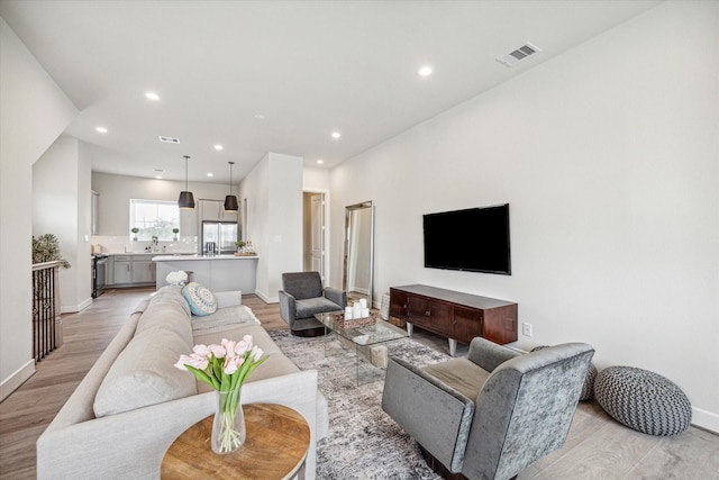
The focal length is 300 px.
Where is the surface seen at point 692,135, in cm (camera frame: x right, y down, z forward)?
(236, -74, 212)

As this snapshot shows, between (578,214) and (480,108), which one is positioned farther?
(480,108)

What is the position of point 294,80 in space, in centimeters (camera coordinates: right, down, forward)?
(-71, -175, 327)

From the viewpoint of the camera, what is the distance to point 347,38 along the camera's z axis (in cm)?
261

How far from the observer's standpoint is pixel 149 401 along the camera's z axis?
1.20m

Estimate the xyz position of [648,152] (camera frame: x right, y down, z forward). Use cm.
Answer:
(224, -68, 231)

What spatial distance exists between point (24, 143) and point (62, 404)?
90.5 inches

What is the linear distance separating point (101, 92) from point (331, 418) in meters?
4.37

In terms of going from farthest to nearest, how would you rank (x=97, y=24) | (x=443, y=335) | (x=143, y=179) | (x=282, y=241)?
1. (x=143, y=179)
2. (x=282, y=241)
3. (x=443, y=335)
4. (x=97, y=24)

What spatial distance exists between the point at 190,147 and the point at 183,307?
396 centimetres

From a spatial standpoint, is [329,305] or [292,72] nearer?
[292,72]

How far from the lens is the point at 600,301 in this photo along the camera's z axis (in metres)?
2.57

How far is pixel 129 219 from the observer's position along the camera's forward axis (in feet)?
26.0

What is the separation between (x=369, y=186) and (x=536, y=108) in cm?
316

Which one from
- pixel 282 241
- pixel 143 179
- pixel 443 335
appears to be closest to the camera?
pixel 443 335

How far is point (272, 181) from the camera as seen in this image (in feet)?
19.2

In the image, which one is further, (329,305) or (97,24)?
(329,305)

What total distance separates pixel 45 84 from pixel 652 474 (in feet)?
19.1

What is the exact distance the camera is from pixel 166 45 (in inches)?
105

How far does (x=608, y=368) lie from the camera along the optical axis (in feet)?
7.52

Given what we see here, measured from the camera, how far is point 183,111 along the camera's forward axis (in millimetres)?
4027

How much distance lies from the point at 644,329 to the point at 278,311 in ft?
15.2

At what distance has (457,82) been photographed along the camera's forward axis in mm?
3336
